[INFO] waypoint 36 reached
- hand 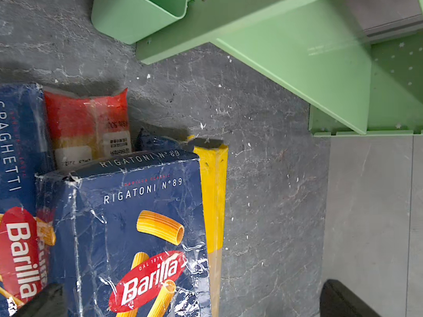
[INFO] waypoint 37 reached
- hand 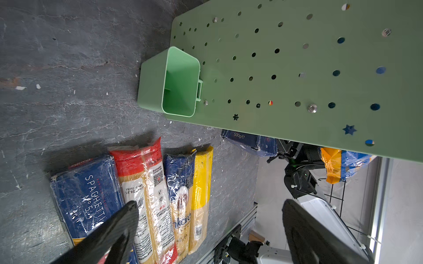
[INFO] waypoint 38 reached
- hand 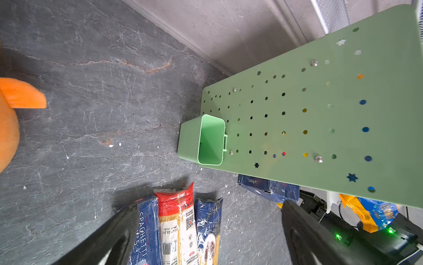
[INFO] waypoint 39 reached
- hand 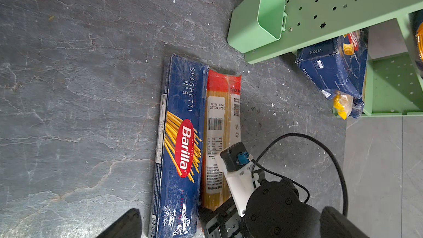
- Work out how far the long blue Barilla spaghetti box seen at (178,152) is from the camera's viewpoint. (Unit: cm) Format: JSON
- {"estimate_cm": 28.2}
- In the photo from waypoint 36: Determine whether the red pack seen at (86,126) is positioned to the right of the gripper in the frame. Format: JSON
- {"estimate": false}
